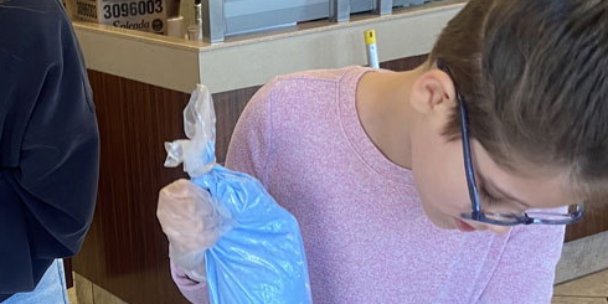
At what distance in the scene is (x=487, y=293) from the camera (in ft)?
3.93

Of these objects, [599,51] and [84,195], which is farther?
[84,195]

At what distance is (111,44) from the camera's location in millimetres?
2780

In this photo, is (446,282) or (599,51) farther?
(446,282)

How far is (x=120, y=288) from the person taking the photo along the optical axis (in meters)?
3.08

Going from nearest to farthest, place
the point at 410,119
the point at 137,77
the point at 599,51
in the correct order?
the point at 599,51 < the point at 410,119 < the point at 137,77

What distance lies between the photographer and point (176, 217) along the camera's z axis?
0.98 meters

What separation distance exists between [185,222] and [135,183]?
1888 millimetres

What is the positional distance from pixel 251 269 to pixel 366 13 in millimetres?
1935

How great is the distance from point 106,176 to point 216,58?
72 cm

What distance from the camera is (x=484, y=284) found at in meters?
1.20

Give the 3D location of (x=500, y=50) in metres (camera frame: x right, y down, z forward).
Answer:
(0.17, -0.09, 0.95)

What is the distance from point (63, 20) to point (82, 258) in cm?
218

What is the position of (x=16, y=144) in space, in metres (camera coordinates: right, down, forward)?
(-0.35, -0.01, 1.19)

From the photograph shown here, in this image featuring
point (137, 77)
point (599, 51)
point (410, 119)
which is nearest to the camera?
point (599, 51)

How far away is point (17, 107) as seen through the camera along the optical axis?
1.17 meters

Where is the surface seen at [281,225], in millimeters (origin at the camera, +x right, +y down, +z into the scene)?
(-24, 75, 1031)

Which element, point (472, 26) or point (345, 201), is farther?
point (345, 201)

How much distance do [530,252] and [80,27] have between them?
2.04 meters

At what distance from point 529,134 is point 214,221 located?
0.99ft

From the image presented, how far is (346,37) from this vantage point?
2.73 meters

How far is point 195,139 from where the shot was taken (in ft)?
3.18

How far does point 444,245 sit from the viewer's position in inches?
46.6
